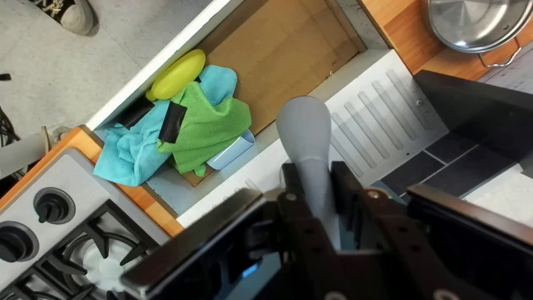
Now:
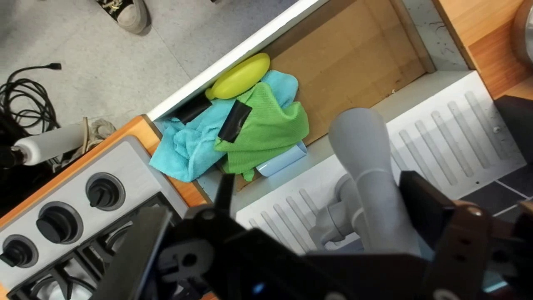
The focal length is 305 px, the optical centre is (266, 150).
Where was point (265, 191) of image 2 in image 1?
[216, 185]
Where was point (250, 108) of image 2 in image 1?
[185, 108]
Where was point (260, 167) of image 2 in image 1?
[210, 162]
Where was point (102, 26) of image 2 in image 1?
[47, 30]
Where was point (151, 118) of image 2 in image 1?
[91, 127]
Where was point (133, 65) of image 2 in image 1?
[86, 68]
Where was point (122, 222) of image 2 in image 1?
[76, 233]
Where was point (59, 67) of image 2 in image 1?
[8, 78]
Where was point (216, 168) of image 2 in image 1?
[170, 167]
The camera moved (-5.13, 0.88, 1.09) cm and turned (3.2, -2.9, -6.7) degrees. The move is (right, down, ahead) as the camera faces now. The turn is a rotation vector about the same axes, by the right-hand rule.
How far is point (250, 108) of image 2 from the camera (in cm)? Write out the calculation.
Match in image 1: (185, 108)
Lens distortion: small
Without the rotation = (185, 108) rotated by (-3.2, 2.9, 6.7) degrees = (206, 118)
Shift in x = 206 - 250 = -44 px
Pixels from centre = 206 - 266 = -60 px
Depth = (focal length · move right - pixels from centre · move ahead) / shift = (305 · (-5.13) - (-60) · 1.09) / (-44) = (-1564.65 - (-65.4)) / (-44) = -1499.25 / (-44) = 34.1 cm
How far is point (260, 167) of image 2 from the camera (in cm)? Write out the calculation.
Match in image 1: (210, 162)
Lens distortion: small
Without the rotation = (210, 162) rotated by (-3.2, 2.9, 6.7) degrees = (224, 173)
Shift in x = 224 - 260 = -36 px
Pixels from centre = 224 - 266 = -42 px
Depth = (focal length · move right - pixels from centre · move ahead) / shift = (305 · (-5.13) - (-42) · 1.09) / (-36) = (-1564.65 - (-45.78)) / (-36) = -1518.87 / (-36) = 42.2 cm
